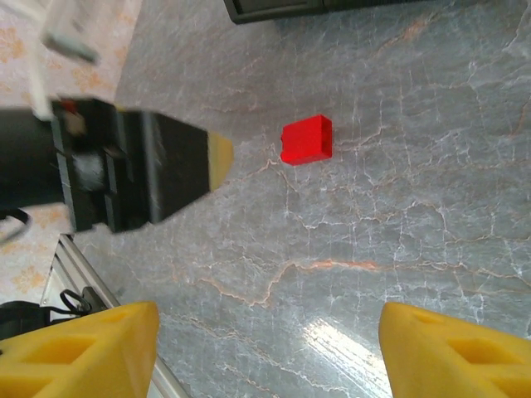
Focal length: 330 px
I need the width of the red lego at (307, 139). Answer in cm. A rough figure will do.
4
